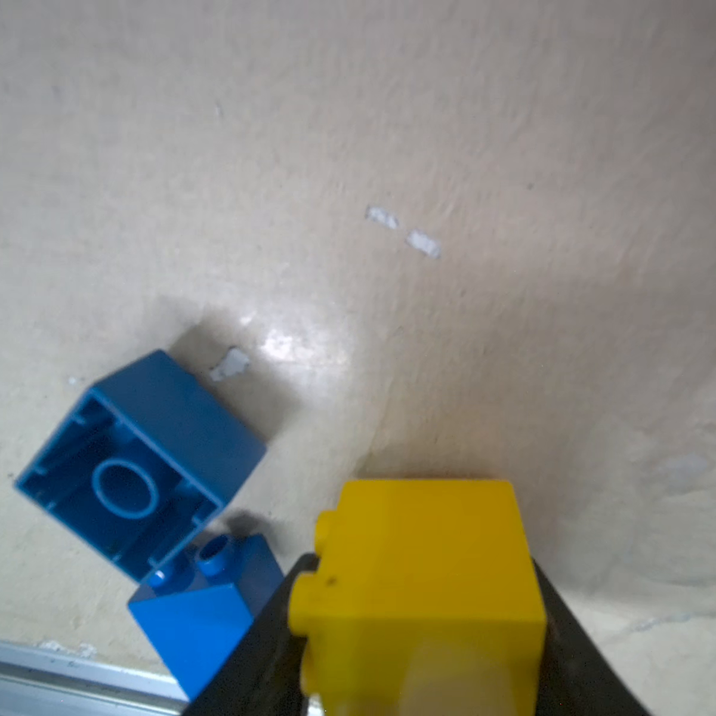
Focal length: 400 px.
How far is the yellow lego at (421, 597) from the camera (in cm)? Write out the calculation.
Physical size ≈ 4.3 cm
Opposite edges: (290, 597), (540, 597)
Size in pixels = 540 - 290 = 250 px
Depth = focal length * physical size / size in pixels = 400 * 4.3 / 250 = 6.9 cm
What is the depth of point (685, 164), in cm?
7.3
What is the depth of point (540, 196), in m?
0.077
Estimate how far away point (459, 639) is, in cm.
6.7
